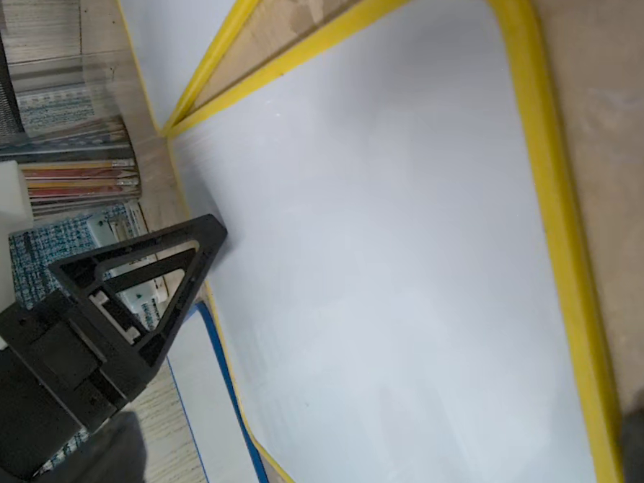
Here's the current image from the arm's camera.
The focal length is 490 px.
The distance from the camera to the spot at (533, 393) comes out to 12.0 centimetres.
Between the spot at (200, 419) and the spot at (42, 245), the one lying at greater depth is the spot at (42, 245).
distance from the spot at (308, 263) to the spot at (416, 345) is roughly 6.8 centimetres
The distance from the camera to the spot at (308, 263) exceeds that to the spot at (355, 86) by 6.8 centimetres.
